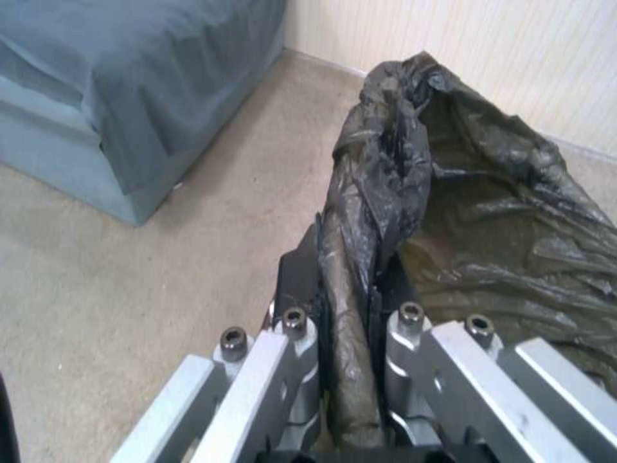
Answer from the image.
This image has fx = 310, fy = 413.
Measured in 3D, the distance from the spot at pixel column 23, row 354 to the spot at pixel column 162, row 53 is four hundred thirty-two millimetres.
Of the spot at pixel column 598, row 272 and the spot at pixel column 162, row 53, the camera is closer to the spot at pixel column 598, row 272.
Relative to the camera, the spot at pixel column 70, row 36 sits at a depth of four hundred forty millimetres.
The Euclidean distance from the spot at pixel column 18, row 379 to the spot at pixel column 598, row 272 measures seven hundred fourteen millimetres.
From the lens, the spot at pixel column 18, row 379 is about four hundred eighty-nine millimetres away.
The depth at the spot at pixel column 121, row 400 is five hundred one millimetres.
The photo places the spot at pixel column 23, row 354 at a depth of five hundred nine millimetres.
